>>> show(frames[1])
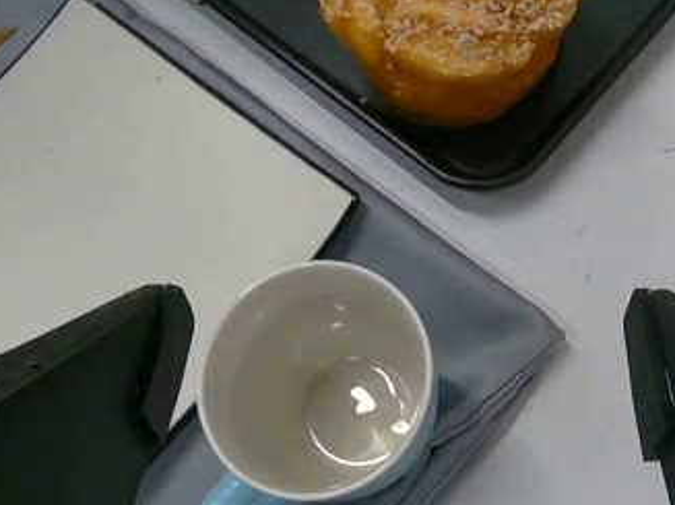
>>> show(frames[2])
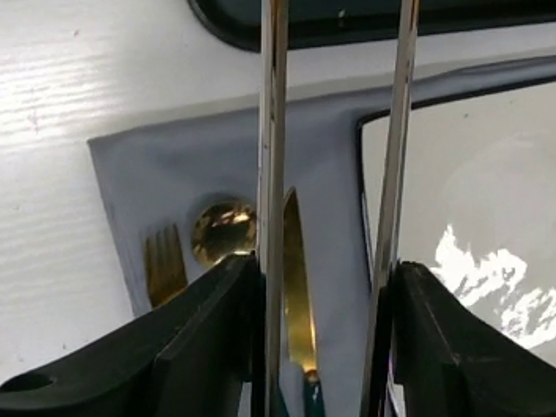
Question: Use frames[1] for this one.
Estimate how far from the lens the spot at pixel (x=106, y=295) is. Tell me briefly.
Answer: 410 mm, roughly.

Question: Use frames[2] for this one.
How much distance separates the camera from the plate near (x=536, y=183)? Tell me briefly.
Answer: Estimated at 375 mm.

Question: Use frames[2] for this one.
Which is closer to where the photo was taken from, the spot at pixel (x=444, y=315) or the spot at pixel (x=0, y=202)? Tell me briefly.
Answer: The spot at pixel (x=444, y=315).

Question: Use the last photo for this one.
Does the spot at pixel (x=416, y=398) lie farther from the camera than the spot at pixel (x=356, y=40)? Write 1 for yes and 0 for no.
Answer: 0

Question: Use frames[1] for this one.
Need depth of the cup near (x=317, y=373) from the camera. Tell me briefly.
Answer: About 361 mm.

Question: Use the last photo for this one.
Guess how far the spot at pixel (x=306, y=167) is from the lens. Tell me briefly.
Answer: 348 mm, roughly.

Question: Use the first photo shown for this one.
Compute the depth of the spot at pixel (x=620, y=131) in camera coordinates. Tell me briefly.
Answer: Roughly 400 mm from the viewpoint.

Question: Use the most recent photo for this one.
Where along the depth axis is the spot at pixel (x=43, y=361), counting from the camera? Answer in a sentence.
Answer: I'd say 344 mm.

